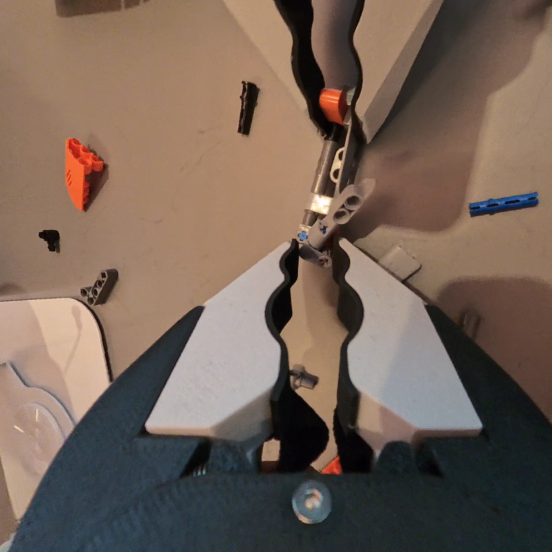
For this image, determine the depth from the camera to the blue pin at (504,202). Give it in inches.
5in.

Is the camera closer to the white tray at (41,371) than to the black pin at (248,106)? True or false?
False.

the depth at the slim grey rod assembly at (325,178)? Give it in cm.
14cm.

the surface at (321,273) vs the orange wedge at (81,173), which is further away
The orange wedge at (81,173).

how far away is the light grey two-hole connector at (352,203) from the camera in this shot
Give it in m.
0.12m.

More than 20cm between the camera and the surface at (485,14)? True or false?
False.

